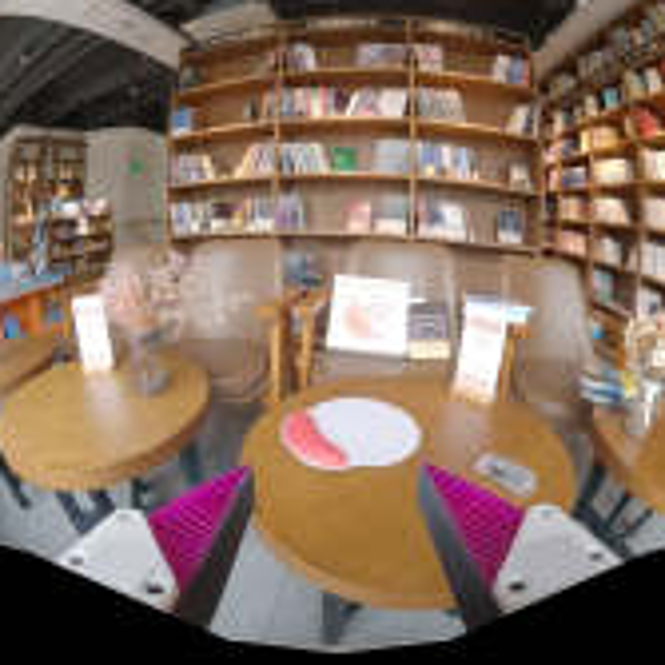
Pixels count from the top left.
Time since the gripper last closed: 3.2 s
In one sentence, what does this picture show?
It shows a gripper facing a round wooden table with a white and pink pad on it, in a room lined with bookshelves.
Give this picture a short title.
Round tables in a book-lined room
whether pixel <559, 153> is farther from the viewer than the point located at <503, 475>
yes
Distance of pixel <475, 141> from camera < 5 m?
yes
What margin of depth does pixel <177, 177> have over pixel <221, 487> in m?
2.10
What is the depth value of the round wooden table located at <392, 511> in m?
0.45
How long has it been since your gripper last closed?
3.2 seconds
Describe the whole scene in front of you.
Round wooden tables and brown chairs stand in front of tall wooden shelves filled with books. The nearest table holds a white pad with a pink rest, a standing sign and a small patterned item, and a vase of dried flowers sits on the table to the left. Your two gripper fingers, with magenta inner surfaces, reach in from the bottom.
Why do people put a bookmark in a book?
It helps them find the page where they stopped reading.
